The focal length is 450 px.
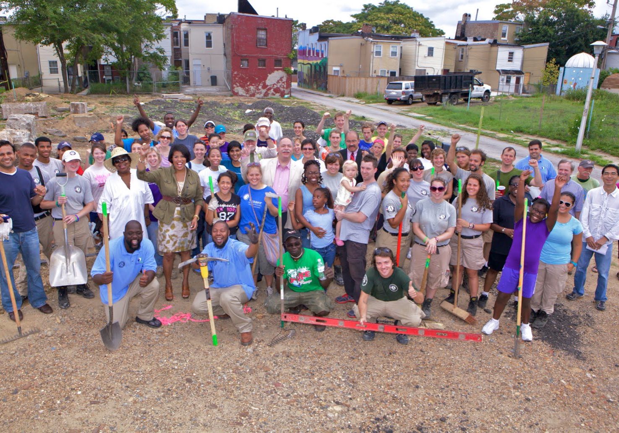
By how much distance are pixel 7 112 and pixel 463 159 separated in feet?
58.7

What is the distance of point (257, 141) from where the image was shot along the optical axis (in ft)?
27.3

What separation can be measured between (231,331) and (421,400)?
92.1 inches

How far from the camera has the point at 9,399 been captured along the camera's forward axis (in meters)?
4.22

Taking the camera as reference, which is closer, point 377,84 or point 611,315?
point 611,315

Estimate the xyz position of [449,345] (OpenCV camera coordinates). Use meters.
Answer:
(1.62, 1.51, 5.21)

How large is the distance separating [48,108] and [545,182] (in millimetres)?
20631

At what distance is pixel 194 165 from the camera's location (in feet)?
22.0

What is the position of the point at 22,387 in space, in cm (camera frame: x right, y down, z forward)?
(-280, 167, 439)

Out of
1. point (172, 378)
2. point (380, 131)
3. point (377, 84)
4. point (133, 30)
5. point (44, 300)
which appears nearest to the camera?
point (172, 378)

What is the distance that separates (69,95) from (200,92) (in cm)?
1142

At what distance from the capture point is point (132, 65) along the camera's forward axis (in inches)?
1463

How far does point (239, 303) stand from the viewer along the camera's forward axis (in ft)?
17.2

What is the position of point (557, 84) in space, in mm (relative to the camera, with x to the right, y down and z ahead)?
(21413, -11431, 38719)

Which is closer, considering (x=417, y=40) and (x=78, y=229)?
(x=78, y=229)

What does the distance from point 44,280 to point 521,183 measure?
6772mm

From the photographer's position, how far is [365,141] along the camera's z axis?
836 centimetres

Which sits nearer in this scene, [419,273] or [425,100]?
[419,273]

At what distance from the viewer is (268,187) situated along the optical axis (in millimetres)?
6082

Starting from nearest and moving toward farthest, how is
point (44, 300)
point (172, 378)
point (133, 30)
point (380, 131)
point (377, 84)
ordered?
point (172, 378) < point (44, 300) < point (380, 131) < point (133, 30) < point (377, 84)

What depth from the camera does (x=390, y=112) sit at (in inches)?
1176

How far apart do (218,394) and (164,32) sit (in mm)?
44577

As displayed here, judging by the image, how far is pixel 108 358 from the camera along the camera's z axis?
4.86 meters
